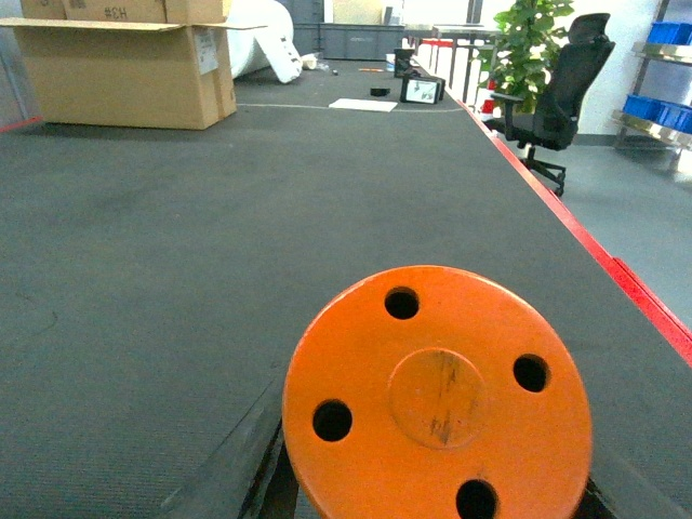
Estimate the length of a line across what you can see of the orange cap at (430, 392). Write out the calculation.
Real span ≈ 4.6 cm
Edge pixels: (284, 392), (584, 392)
Span in pixels = 584 - 284 = 300 px
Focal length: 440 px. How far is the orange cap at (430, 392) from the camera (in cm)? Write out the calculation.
Distance = focal length × real span / span in pixels = 440 × 4.6 / 300 = 6.7 cm
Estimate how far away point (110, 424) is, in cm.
34.6
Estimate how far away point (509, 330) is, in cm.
6.8
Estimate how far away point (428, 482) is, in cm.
6.3
